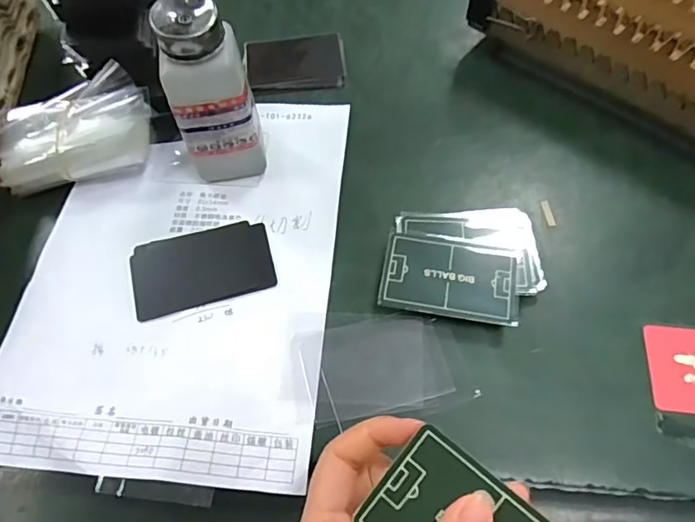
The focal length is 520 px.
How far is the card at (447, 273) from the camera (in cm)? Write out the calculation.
Opposite edges: (382, 267), (516, 290)
Physical span: about 8.9 cm
Apparent span = sqrt((516 - 382)^2 + (290 - 267)^2) = 136 px
Depth = focal length * physical span / apparent span = 520 * 8.9 / 136 = 34.0 cm
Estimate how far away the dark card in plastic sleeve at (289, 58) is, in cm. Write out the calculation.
Opposite edges: (246, 70), (345, 60)
Physical span: about 8.8 cm
Apparent span = sqrt((345 - 246)^2 + (70 - 60)^2) = 100 px
Depth = focal length * physical span / apparent span = 520 * 8.8 / 100 = 45.8 cm
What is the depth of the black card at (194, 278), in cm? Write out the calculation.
Opposite edges: (132, 285), (271, 251)
Physical span: about 10.1 cm
Apparent span = sqrt((271 - 132)^2 + (285 - 251)^2) = 143 px
Depth = focal length * physical span / apparent span = 520 * 10.1 / 143 = 36.7 cm
